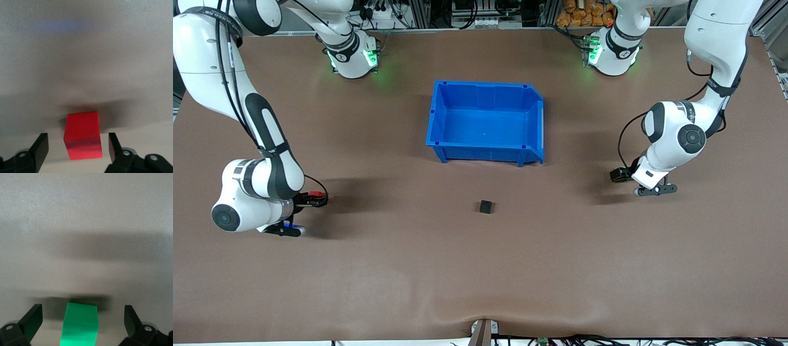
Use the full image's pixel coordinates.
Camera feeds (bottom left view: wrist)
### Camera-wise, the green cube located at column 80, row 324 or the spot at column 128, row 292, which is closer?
the green cube located at column 80, row 324

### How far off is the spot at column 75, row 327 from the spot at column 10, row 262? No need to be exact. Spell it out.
four inches

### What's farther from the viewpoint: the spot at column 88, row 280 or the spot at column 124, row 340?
the spot at column 88, row 280

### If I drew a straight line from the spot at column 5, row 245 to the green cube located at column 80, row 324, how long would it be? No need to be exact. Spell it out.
four inches

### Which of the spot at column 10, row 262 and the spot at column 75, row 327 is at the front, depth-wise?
the spot at column 75, row 327

